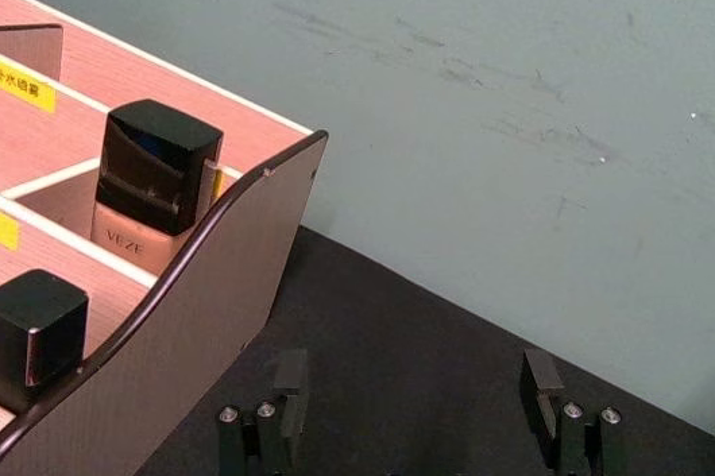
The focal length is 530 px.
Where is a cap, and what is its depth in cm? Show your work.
Pixel: (158, 147)
Opposite edges: (146, 224), (168, 107)
Apparent span = √((168 - 146)² + (224 - 107)²) = 119 px
True span ≈ 4.7 cm
Depth = focal length · true span / apparent span = 530 · 4.7 / 119 = 20.9 cm
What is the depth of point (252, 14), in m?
0.419
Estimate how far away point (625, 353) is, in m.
0.422
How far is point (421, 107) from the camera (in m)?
0.404
